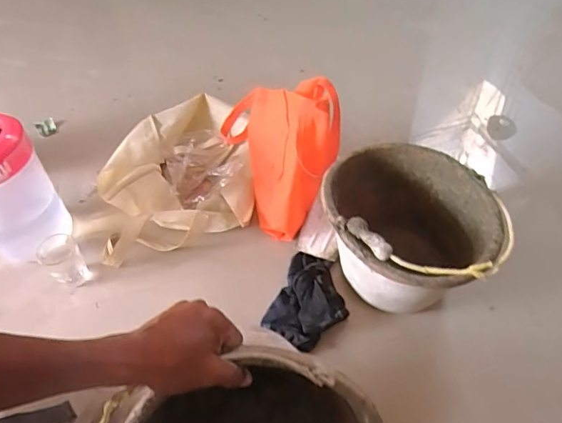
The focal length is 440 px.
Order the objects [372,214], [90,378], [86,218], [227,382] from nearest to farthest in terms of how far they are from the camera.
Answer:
[90,378] < [227,382] < [372,214] < [86,218]

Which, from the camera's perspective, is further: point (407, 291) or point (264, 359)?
point (407, 291)

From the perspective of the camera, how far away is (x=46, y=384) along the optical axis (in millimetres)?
366

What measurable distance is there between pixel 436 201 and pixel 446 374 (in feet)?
0.973

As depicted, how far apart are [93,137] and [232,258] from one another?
0.545 meters

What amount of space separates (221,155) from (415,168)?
0.443m

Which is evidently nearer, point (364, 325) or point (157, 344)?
point (157, 344)

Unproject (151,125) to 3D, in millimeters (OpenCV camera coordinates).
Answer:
(-301, -200, 1027)

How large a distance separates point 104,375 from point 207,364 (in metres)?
0.085

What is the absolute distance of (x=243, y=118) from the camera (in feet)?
3.340

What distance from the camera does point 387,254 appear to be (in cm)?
60.5

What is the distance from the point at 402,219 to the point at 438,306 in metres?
0.182

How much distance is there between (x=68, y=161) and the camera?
42.34 inches

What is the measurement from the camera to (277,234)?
89.1 cm

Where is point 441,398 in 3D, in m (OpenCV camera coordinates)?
(0.255, 0.295, 0.711)

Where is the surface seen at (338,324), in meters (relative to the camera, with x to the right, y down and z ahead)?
(0.100, 0.196, 0.774)

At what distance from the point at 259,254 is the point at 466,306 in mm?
388

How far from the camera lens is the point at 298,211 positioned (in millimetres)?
873

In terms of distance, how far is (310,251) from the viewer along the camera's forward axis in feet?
2.804

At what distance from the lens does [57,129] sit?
1.185 m

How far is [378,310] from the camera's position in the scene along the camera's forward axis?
78.7 centimetres

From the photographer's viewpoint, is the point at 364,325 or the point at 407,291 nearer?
the point at 407,291

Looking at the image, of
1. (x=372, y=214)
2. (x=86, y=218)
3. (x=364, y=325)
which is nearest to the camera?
(x=364, y=325)
